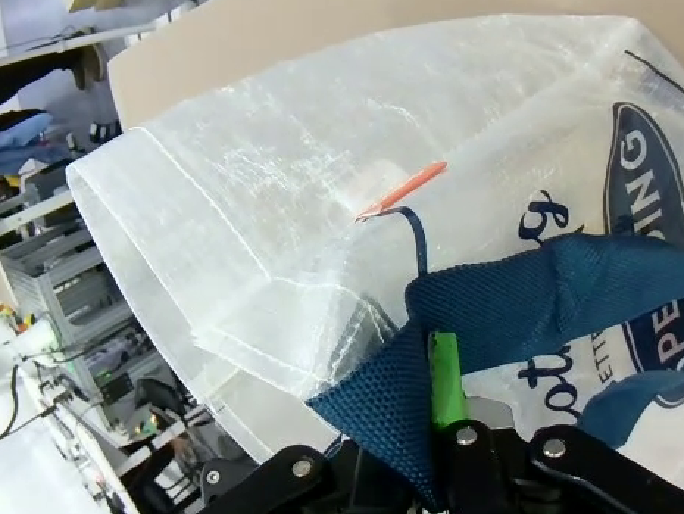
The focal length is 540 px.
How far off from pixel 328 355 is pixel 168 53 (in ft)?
1.82

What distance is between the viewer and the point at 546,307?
15.3 cm

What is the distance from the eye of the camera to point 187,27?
1.735ft

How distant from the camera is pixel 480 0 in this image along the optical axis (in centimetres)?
32.8

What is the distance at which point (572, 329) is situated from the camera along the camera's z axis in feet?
0.52

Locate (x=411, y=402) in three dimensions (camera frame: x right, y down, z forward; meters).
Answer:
(0.014, 0.029, 0.103)

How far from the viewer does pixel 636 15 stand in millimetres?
266

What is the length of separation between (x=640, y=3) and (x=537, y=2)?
0.07 metres

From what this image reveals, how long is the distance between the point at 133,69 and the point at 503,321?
0.63 metres

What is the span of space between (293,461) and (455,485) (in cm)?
3.2

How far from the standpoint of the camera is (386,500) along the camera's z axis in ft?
0.28

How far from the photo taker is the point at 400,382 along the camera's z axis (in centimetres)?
10.5

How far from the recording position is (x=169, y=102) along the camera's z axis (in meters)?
0.59

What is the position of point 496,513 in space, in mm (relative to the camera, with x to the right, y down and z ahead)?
(24, 41, 77)

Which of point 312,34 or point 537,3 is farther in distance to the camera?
point 312,34

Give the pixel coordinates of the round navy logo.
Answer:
[631, 174]
